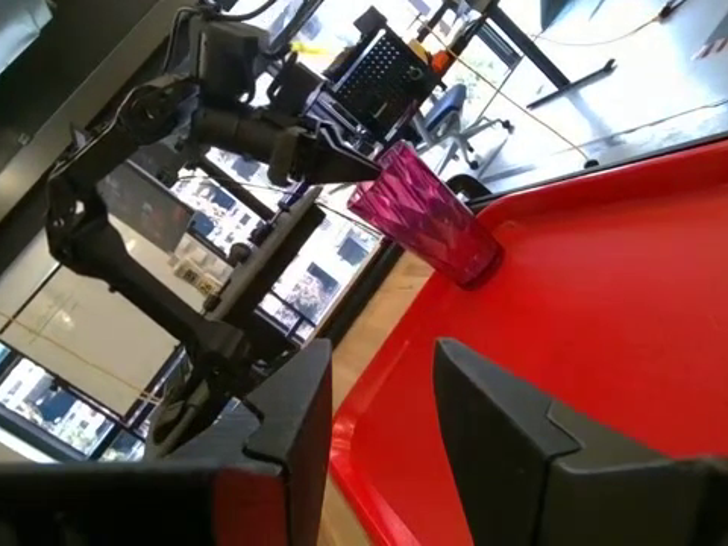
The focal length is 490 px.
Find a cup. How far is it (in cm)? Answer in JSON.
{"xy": [425, 213], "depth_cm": 48.4}
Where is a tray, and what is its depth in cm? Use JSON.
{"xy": [636, 288], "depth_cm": 33.7}
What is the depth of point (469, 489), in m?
0.085
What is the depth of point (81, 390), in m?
3.123
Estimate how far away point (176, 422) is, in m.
1.093
